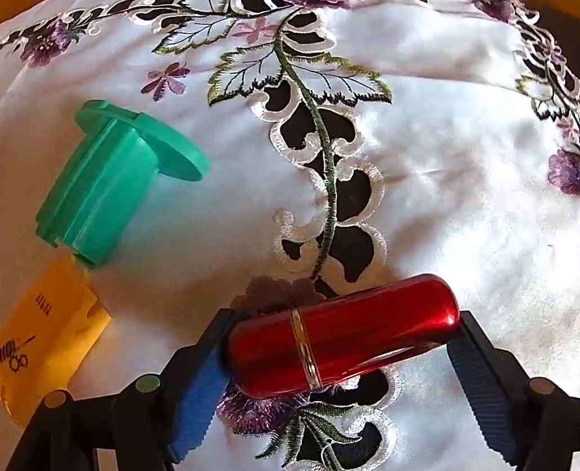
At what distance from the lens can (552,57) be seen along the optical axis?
18.2 cm

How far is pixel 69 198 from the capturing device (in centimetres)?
10.6

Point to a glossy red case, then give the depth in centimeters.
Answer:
(343, 338), 9.4 centimeters

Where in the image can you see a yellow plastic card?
[47,346]

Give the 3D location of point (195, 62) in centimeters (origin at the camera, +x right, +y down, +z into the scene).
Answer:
(-5.5, -9.3, 16.9)

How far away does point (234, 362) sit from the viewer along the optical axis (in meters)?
0.096

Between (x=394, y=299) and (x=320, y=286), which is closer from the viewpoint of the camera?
(x=394, y=299)

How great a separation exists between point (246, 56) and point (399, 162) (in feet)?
0.332

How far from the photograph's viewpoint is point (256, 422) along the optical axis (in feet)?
0.346

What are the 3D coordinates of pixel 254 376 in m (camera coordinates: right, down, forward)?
(-0.011, 0.041, 0.095)

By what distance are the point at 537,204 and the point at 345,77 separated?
0.116 metres

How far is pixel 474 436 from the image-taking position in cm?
9.9

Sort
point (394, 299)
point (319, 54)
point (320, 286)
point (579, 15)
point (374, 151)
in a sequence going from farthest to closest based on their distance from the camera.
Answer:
point (579, 15) → point (319, 54) → point (374, 151) → point (320, 286) → point (394, 299)

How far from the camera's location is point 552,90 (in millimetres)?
168

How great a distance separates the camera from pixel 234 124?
15.3 cm

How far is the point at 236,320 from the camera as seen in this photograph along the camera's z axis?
110 mm

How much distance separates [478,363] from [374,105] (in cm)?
12.5

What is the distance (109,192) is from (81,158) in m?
0.017

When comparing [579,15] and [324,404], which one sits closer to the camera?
[324,404]
